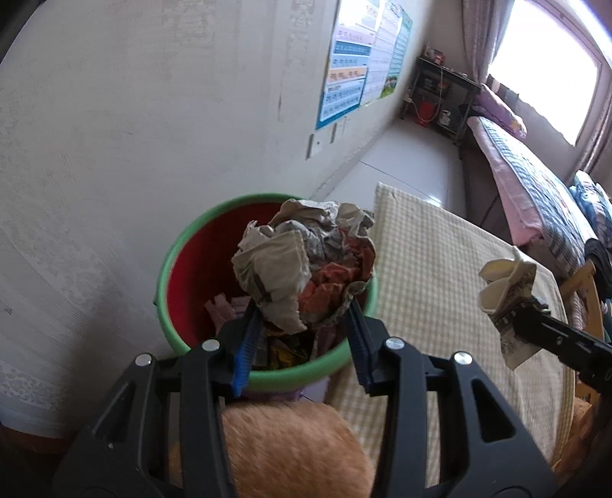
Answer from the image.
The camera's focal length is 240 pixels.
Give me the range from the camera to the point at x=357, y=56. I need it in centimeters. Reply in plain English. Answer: The distance between the lens and the point at x=357, y=56 is 60.5 cm.
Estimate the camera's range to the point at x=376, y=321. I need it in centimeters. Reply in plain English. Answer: From where the picture was taken, the point at x=376, y=321 is about 9.3 cm away.
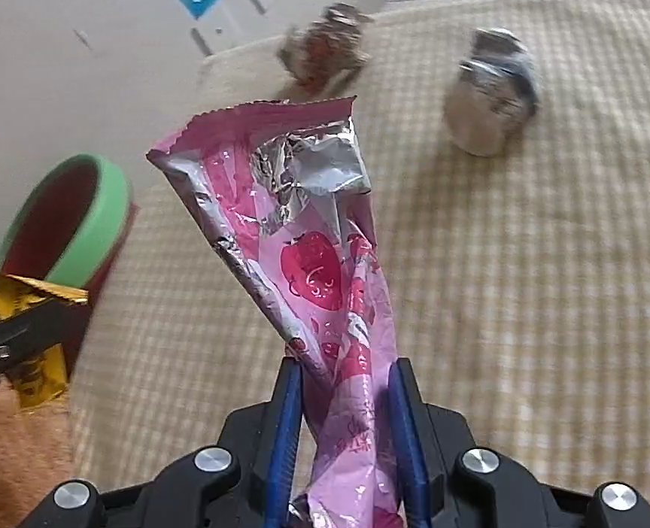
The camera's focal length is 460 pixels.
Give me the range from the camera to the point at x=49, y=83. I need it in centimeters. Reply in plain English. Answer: The distance between the lens and the point at x=49, y=83 is 54.4 cm.
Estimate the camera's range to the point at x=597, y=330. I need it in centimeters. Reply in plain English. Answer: From where the picture was taken, the point at x=597, y=330 is about 19.0 cm away.
